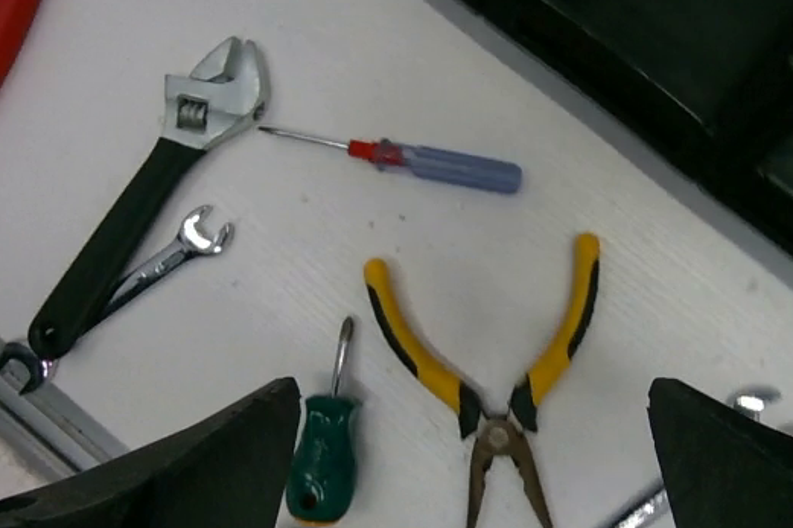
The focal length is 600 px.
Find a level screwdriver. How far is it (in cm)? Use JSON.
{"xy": [449, 166], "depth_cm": 27.9}
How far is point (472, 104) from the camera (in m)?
0.287
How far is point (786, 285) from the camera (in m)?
0.278
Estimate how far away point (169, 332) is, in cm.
30.6
